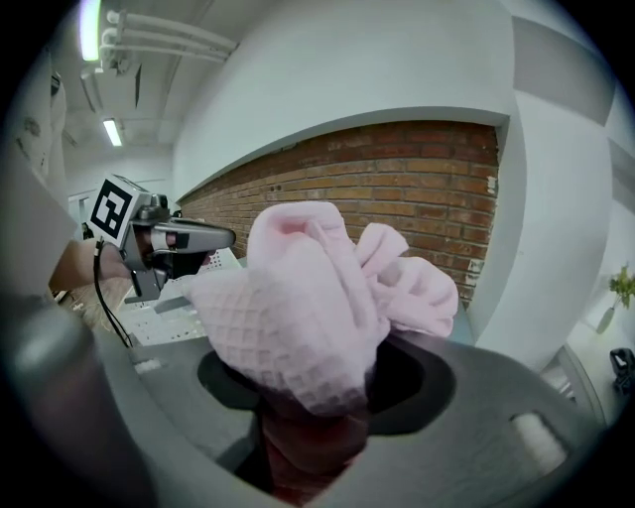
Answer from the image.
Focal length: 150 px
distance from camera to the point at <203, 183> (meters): 1.4
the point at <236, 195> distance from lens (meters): 1.2
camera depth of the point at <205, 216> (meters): 1.9
